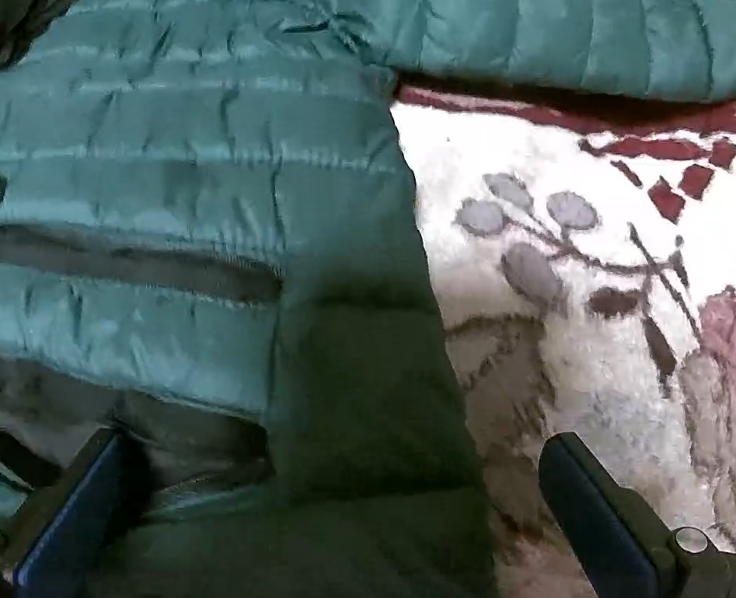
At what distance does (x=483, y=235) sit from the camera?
0.572 ft

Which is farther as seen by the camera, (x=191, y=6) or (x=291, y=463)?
(x=191, y=6)

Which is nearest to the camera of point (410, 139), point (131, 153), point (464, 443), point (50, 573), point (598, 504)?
point (50, 573)

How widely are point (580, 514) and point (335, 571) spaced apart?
5.3cm

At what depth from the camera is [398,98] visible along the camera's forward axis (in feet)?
0.760

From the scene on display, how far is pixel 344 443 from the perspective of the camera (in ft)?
0.330

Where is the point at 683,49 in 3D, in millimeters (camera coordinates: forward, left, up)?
(210, -191, 146)

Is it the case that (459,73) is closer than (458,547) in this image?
No

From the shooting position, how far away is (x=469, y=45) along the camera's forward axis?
0.683 ft

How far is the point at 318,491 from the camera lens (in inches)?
3.70

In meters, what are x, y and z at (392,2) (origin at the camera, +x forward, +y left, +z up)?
(0.202, -0.015, 0.144)

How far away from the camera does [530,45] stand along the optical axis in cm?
20.9

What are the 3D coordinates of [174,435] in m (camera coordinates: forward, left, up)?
(0.098, 0.043, -0.031)

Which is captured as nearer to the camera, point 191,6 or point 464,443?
point 464,443

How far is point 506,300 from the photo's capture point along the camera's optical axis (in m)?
0.159

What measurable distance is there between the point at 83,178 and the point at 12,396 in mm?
71

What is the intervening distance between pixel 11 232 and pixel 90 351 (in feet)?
0.171

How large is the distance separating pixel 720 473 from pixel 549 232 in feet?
0.409

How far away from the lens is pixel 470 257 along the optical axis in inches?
6.55

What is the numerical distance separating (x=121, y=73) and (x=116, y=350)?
0.140 meters

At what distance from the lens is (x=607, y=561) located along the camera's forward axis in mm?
75

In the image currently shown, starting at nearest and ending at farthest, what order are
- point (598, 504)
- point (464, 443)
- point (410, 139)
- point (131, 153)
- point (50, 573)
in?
point (50, 573) < point (598, 504) < point (464, 443) < point (131, 153) < point (410, 139)

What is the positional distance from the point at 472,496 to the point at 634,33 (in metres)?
0.257
